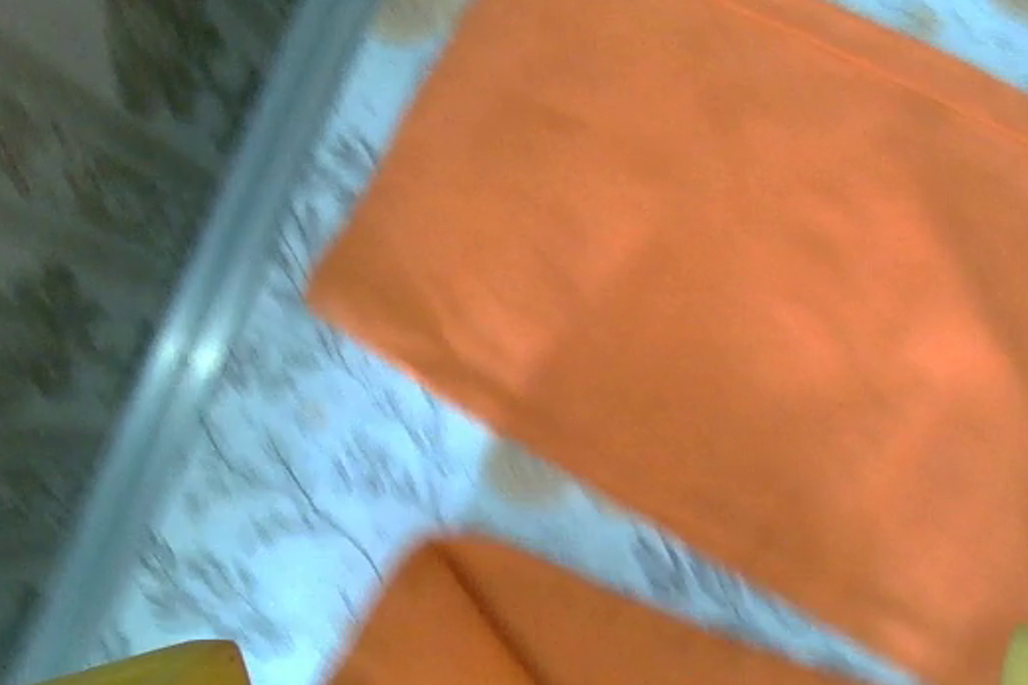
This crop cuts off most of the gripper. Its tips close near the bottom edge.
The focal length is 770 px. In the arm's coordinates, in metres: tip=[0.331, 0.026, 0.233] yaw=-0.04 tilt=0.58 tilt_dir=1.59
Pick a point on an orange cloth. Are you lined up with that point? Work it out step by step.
Orange cloth: pixel (845, 308)
Where the gripper would land: (637, 539)
Error right in the picture ≈ 0.088 m
Error up in the picture ≈ 0.094 m
Picture right, in the arm's axes = (cos(yaw), sin(yaw)) = (cos(-0.04), sin(-0.04)) = (0.999, -0.040)
Picture up, in the arm's axes = (-sin(yaw), cos(yaw)) = (0.040, 0.999)
Move = error right × picture right + error up × picture up = 0.088 × (0.999, -0.040) + 0.094 × (0.040, 0.999) = (0.092, 0.090) m
Target = tip + move = (0.331, 0.026) + (0.092, 0.090) = (0.423, 0.116) m
Length of the move = √(0.092² + 0.090²) = 0.129 m
Lined up (within 0.02 m)? 0.129 ≥ 0.02, so no
